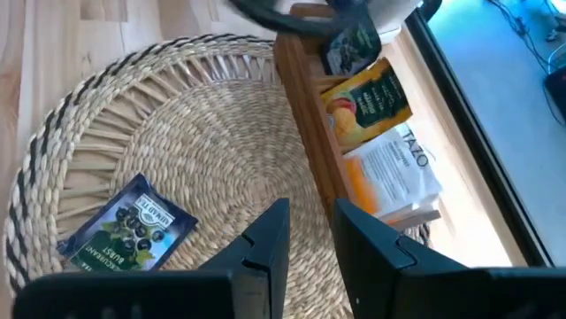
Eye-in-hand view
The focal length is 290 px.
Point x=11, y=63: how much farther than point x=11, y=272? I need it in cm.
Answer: 6.1 centimeters
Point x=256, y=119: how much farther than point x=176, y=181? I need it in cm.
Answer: 5.0 centimeters
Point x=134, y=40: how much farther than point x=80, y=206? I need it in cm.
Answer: 7.7 centimeters
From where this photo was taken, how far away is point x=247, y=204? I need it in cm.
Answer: 26.1 centimeters
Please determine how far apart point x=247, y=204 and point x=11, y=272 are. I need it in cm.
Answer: 16.6 centimeters
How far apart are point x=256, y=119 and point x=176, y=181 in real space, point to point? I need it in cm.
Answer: 10.0 centimeters
